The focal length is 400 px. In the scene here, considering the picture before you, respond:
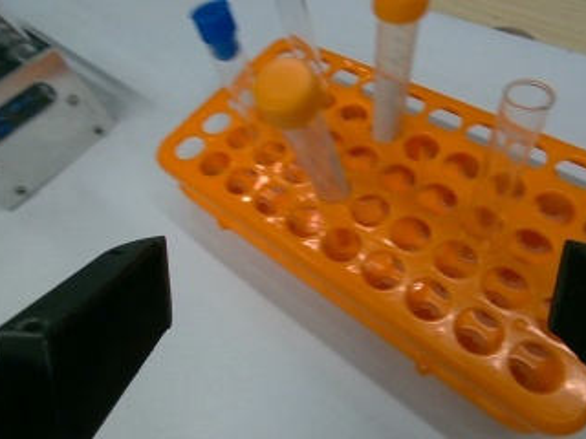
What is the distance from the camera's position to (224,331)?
0.731 ft

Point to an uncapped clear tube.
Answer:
(511, 138)

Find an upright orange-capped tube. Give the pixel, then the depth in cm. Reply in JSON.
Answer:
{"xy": [394, 74], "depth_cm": 16.7}

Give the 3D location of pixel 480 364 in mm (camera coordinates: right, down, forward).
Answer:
(70, 54, 143)

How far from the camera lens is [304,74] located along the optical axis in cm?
12.1

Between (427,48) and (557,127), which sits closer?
(557,127)

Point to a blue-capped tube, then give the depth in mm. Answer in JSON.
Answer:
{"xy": [222, 42], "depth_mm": 165}

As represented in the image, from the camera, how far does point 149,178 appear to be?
0.973 feet

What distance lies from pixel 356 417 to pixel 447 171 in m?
0.13

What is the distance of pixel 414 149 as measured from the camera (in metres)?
0.21

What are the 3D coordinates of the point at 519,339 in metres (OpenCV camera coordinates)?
(0.085, 0.045, 0.144)

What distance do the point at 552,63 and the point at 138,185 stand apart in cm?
31.0

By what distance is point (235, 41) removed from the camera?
0.552 ft

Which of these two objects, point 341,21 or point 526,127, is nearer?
point 526,127

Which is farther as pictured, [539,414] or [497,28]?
[497,28]

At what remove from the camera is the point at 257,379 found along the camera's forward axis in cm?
20.5

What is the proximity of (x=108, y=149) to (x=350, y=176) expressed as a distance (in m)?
0.22

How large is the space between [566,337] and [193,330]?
189 millimetres

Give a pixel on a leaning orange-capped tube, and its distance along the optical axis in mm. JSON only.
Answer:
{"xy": [297, 117], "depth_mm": 124}

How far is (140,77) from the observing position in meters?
0.36

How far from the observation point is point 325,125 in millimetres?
140
